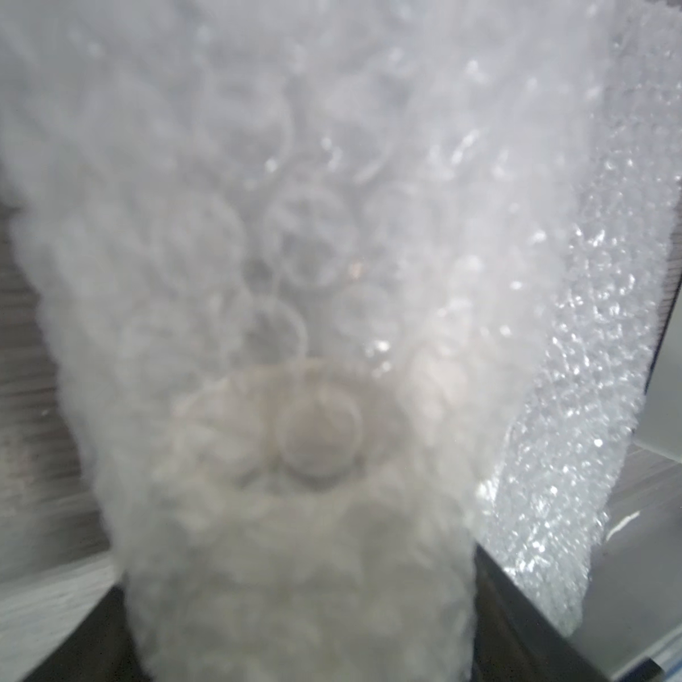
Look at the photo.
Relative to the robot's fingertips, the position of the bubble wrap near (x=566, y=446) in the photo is higher.
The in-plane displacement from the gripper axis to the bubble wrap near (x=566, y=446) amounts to 0.113 m right and 0.025 m down.
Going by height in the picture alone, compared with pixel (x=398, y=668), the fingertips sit higher.
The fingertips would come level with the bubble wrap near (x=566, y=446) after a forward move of 0.061 m.
